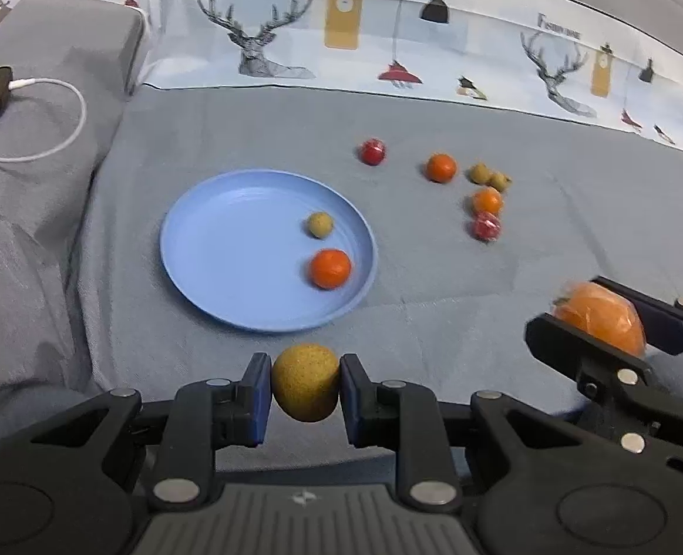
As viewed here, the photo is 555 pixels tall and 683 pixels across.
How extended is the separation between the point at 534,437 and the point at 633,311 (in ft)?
0.300

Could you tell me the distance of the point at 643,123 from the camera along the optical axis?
867 mm

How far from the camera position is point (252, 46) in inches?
25.63

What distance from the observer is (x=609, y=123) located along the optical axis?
2.582ft

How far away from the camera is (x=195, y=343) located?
1.113 feet

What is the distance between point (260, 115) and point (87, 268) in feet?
1.123

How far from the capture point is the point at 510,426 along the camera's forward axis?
0.272 ft

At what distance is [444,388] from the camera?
359 millimetres

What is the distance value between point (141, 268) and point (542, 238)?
1.505 ft

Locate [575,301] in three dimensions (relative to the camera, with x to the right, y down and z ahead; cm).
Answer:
(8.8, 1.0, 14.9)

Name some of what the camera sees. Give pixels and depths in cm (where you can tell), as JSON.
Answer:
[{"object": "grey bed sheet", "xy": [437, 113], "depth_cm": 65.1}, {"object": "small green fruit", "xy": [320, 224], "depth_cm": 42.5}, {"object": "yellow-green round fruit", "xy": [305, 382], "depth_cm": 12.8}, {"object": "small orange", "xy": [330, 269], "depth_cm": 38.6}, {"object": "white cable", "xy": [55, 150]}, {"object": "blue plate", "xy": [232, 242], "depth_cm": 40.6}]

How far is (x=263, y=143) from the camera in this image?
0.527m

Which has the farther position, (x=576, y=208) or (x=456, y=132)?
(x=456, y=132)

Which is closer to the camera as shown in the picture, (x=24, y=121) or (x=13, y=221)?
(x=13, y=221)

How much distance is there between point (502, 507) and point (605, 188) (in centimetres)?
72.3

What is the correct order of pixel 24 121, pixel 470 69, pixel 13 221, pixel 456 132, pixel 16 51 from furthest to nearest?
pixel 470 69, pixel 456 132, pixel 16 51, pixel 24 121, pixel 13 221

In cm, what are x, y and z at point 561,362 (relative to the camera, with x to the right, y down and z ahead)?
(7.9, 3.1, 14.2)

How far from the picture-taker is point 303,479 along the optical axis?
29.7cm
